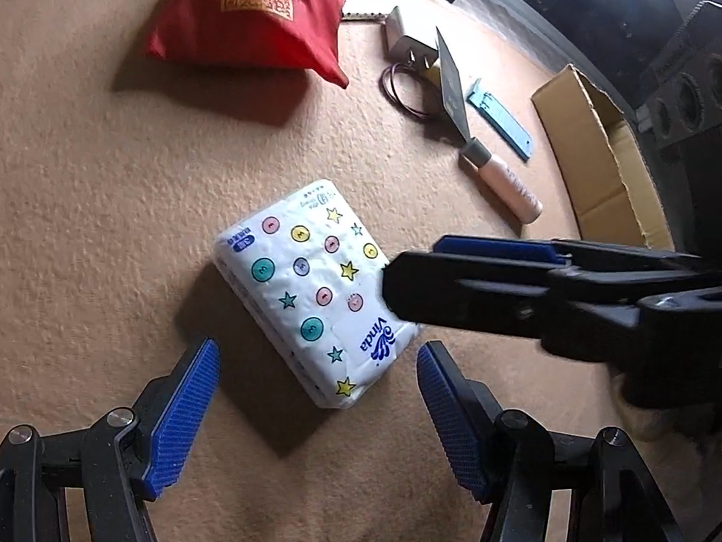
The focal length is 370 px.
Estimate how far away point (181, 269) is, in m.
0.136
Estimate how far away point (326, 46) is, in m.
0.175
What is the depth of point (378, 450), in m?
0.141
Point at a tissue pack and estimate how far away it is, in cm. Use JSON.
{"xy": [311, 298], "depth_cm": 12.2}
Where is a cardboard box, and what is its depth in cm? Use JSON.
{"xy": [601, 160], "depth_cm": 25.9}
